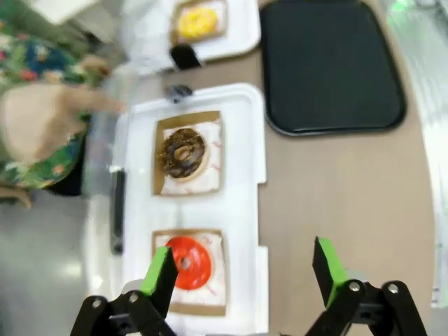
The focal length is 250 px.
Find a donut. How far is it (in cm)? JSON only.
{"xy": [184, 155], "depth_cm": 44.0}
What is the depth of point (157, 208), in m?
0.468
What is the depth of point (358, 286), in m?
0.088
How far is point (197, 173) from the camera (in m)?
0.434
